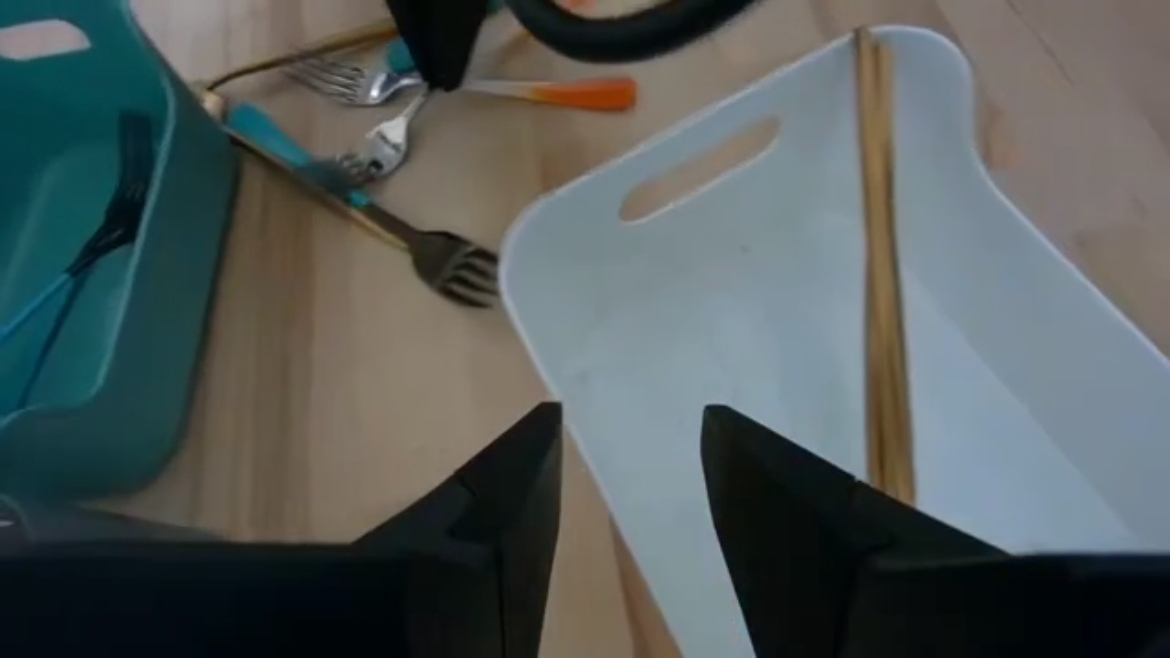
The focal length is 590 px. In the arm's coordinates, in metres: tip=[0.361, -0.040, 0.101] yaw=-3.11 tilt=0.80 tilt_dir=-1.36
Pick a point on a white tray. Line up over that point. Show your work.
White tray: pixel (684, 309)
Spot straight below the gripper: (676, 518)
Offset right in the picture ~ 0.008 m
Offset up in the picture ~ 0.078 m
Picture right, in the arm's axes = (cos(yaw), sin(yaw)) = (cos(-3.11), sin(-3.11)) = (-1.000, -0.032)
Picture up, in the arm's axes = (-sin(yaw), cos(yaw)) = (0.032, -1.000)
Move = offset right * picture right + offset up * picture up = 0.008 * (-1.000, -0.032) + 0.078 * (0.032, -1.000) = (-0.006, -0.078) m
New position = tip + move = (0.361, -0.040) + (-0.006, -0.078) = (0.355, -0.118) m
Length of the move = sqrt((-0.006)**2 + (-0.078)**2) = 0.078 m
Already lined up (within 0.02 m)? 0.078 >= 0.02, so no
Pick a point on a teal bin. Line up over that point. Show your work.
Teal bin: pixel (95, 401)
Spot straight below the gripper: (676, 518)
Offset right in the picture ~ -0.188 m
Offset up in the picture ~ 0.035 m
Picture right, in the arm's axes = (cos(yaw), sin(yaw)) = (cos(-3.11), sin(-3.11)) = (-1.000, -0.032)
Picture up, in the arm's axes = (-sin(yaw), cos(yaw)) = (0.032, -1.000)
Move = offset right * picture right + offset up * picture up = -0.188 * (-1.000, -0.032) + 0.035 * (0.032, -1.000) = (0.189, -0.029) m
New position = tip + move = (0.361, -0.040) + (0.189, -0.029) = (0.550, -0.069) m
Length of the move = sqrt(0.189**2 + (-0.029)**2) = 0.191 m
Already lined up (within 0.02 m)? 0.191 >= 0.02, so no
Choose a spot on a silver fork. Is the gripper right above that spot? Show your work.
Silver fork: pixel (362, 88)
Spot straight below the gripper: (676, 518)
Offset right in the picture ~ -0.141 m
Offset up in the picture ~ 0.209 m
Picture right, in the arm's axes = (cos(yaw), sin(yaw)) = (cos(-3.11), sin(-3.11)) = (-1.000, -0.032)
Picture up, in the arm's axes = (-sin(yaw), cos(yaw)) = (0.032, -1.000)
Move = offset right * picture right + offset up * picture up = -0.141 * (-1.000, -0.032) + 0.209 * (0.032, -1.000) = (0.148, -0.204) m
New position = tip + move = (0.361, -0.040) + (0.148, -0.204) = (0.509, -0.244) m
Length of the move = sqrt(0.148**2 + (-0.204)**2) = 0.252 m
Lined up (within 0.02 m)? 0.252 >= 0.02, so no
